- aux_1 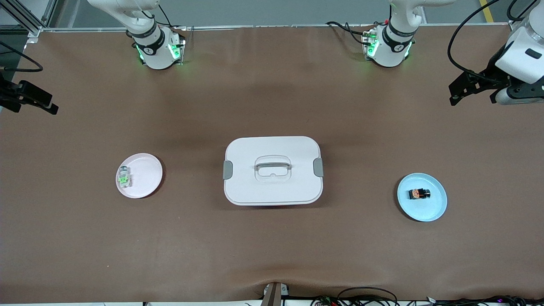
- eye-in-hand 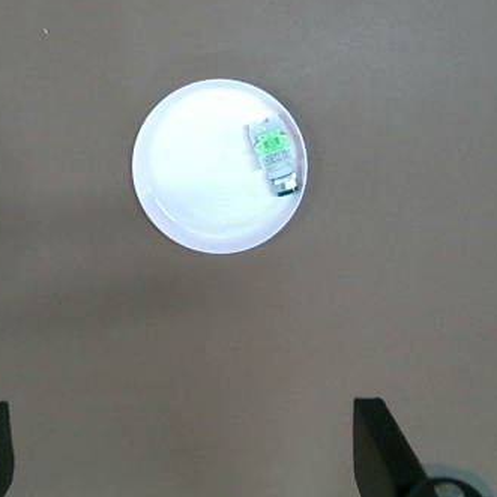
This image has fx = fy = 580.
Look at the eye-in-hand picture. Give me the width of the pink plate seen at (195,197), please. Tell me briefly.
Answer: Close to 18.4 cm.
